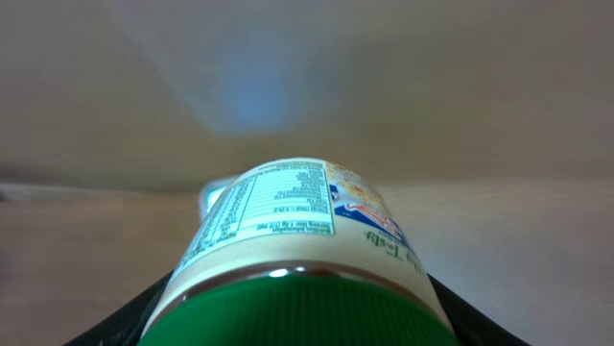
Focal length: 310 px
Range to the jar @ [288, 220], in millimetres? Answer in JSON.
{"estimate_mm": 73}
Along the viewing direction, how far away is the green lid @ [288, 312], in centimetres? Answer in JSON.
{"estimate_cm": 5.3}
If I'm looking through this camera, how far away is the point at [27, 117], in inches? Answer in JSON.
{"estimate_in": 14.6}
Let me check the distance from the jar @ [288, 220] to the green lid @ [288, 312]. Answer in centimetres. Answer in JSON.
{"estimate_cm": 2.3}
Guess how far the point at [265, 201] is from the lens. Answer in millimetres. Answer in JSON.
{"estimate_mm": 81}
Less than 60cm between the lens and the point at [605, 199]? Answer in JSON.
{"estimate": true}
